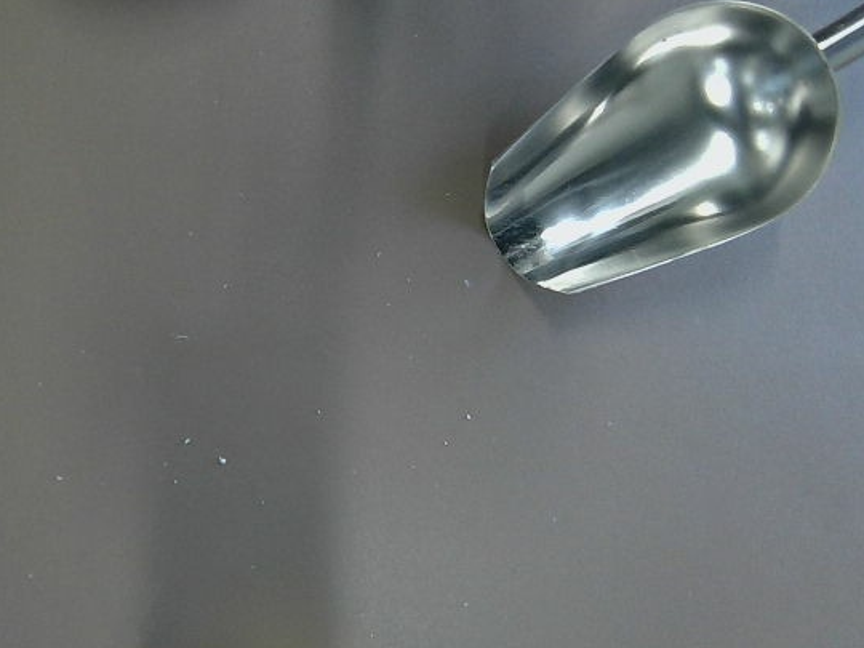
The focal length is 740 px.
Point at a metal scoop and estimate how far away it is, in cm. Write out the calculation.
Position in the image: (700, 133)
Opposite edges: (641, 32), (727, 239)
Apparent span = sqrt((727 - 641)**2 + (239 - 32)**2) = 224 px
Real span ~ 9.5 cm
Distance from the camera = focal length * real span / apparent span = 740 * 9.5 / 224 = 31.4 cm
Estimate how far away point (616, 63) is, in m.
0.315
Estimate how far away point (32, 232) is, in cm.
35.7
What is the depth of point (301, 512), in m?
0.346
